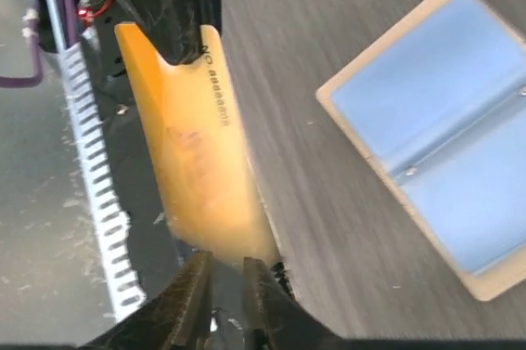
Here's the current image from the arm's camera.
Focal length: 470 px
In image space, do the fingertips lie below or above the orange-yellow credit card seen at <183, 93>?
In the picture, the fingertips are below the orange-yellow credit card seen at <183, 93>.

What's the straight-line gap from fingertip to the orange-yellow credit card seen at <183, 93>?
It measures 0.055m.

